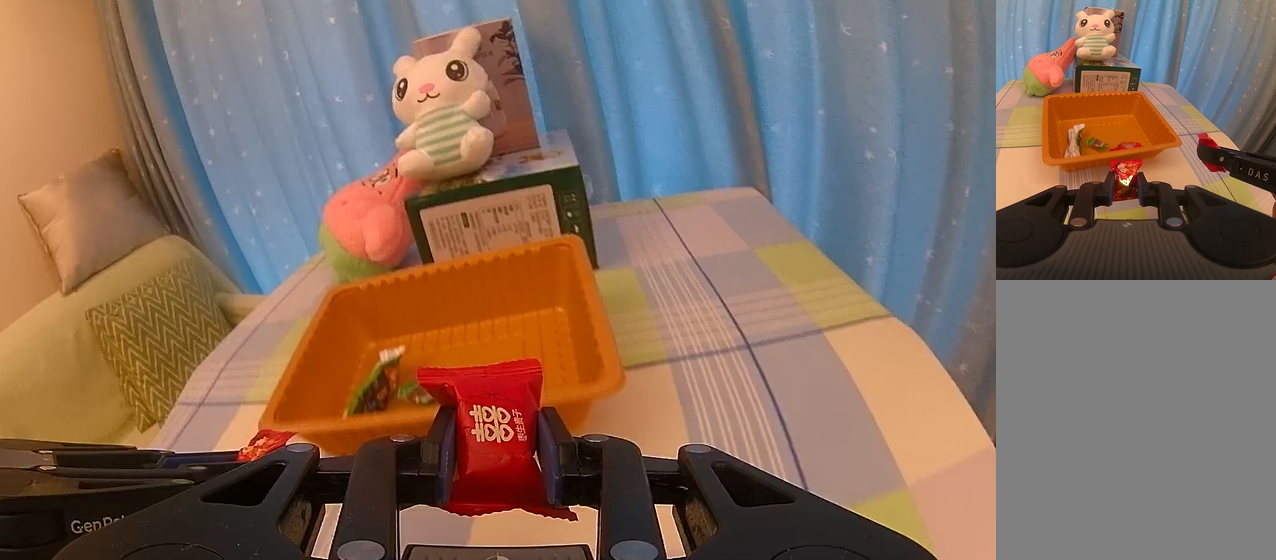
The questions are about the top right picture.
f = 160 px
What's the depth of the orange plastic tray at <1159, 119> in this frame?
0.39 m.
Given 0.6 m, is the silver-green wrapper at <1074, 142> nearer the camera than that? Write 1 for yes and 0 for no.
1
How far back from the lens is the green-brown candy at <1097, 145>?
0.34 m.
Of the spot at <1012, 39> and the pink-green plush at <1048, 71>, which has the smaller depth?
The pink-green plush at <1048, 71>.
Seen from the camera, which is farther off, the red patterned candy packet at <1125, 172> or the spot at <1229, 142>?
The spot at <1229, 142>.
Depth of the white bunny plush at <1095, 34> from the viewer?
0.39 m.
